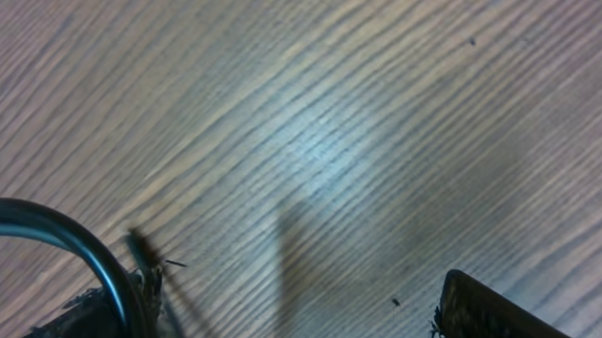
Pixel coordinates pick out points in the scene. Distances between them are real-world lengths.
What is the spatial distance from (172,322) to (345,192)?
0.405ft

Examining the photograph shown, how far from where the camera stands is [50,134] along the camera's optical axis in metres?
0.219

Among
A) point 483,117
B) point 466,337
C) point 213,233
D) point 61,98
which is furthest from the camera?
point 61,98

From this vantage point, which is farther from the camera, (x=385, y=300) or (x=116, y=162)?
(x=116, y=162)

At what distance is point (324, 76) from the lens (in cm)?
18.7

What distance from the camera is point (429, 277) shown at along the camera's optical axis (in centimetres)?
17.2

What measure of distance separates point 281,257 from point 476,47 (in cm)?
15.2

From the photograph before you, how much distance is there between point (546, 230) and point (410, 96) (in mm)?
94

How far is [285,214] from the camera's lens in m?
0.188

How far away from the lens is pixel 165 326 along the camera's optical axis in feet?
0.648

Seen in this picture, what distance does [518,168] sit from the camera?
0.547ft

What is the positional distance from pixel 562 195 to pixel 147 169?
0.223 metres

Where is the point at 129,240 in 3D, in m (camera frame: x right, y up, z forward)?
(-0.102, -0.043, 0.204)

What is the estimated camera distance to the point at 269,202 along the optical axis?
0.190 meters

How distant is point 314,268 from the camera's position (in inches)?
7.22

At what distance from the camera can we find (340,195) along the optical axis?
183 millimetres

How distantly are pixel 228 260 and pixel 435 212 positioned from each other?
115 millimetres

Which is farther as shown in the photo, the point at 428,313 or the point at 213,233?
the point at 213,233

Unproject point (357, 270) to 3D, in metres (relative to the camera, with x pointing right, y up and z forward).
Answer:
(0.030, -0.053, 0.179)

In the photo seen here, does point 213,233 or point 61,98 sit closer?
point 213,233

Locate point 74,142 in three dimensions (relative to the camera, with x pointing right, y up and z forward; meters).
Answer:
(-0.143, 0.017, 0.215)

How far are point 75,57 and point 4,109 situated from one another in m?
0.061

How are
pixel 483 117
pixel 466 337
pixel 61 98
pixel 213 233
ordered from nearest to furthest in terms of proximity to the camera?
pixel 466 337 < pixel 483 117 < pixel 213 233 < pixel 61 98
